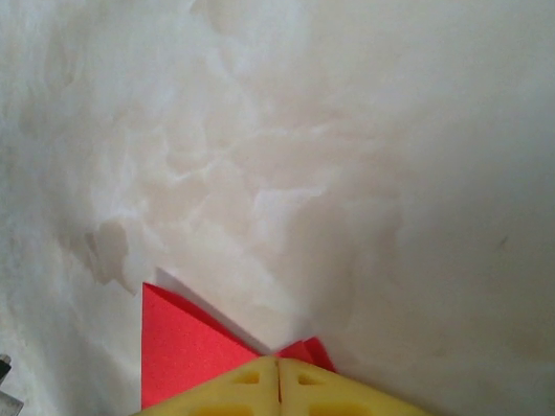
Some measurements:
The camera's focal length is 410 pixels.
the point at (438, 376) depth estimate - 2.7 in
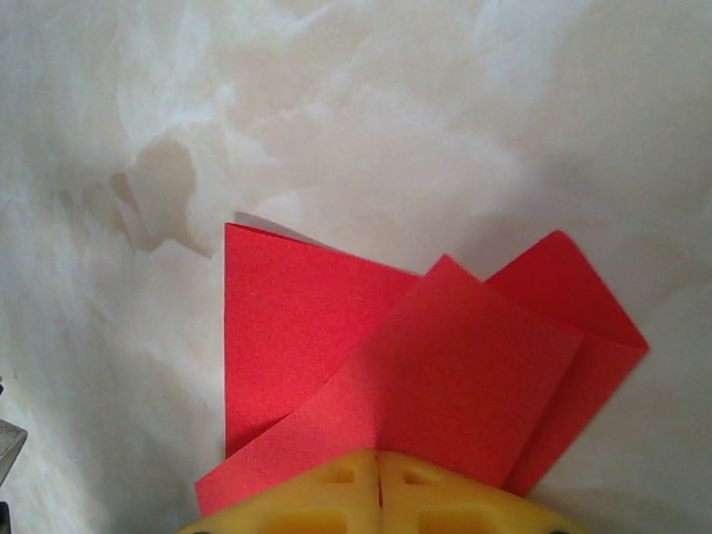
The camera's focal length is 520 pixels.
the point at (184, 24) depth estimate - 4.3 in
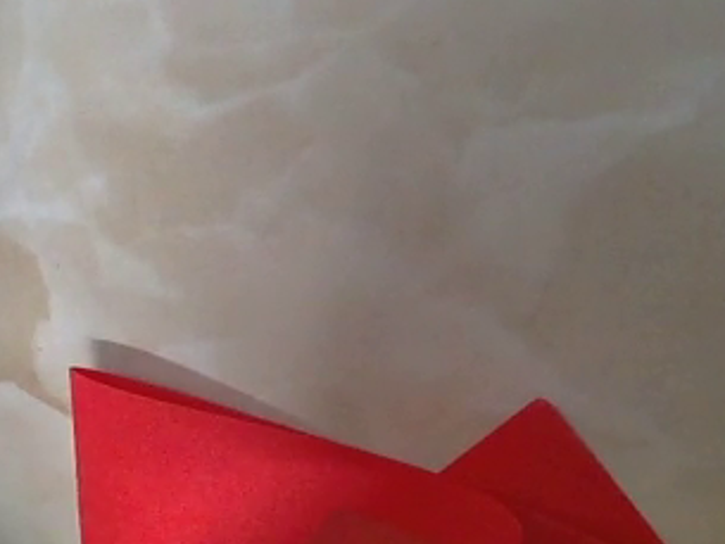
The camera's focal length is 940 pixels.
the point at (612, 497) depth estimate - 3.4 in
